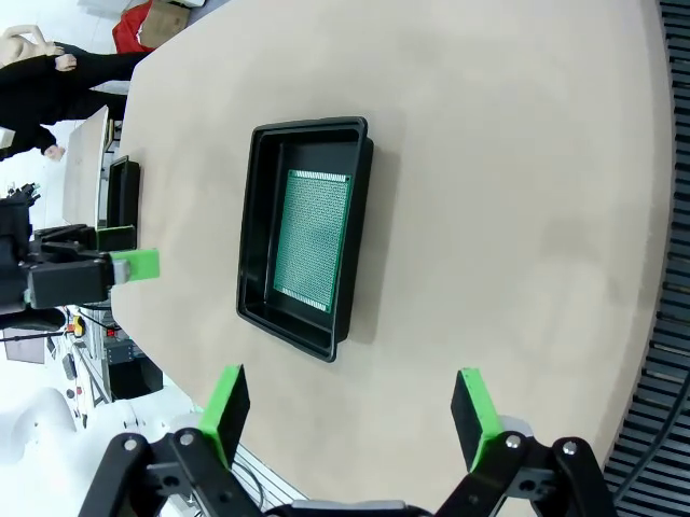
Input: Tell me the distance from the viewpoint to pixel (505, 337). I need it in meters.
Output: 0.239 metres.
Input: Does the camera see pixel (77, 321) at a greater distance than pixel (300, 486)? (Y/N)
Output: Y.
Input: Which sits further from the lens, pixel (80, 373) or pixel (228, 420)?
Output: Pixel (80, 373).
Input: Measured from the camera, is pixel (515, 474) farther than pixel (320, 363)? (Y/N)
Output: N.
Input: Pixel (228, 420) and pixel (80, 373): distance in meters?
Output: 2.134 metres.
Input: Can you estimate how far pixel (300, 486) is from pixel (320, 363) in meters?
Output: 0.160 metres.
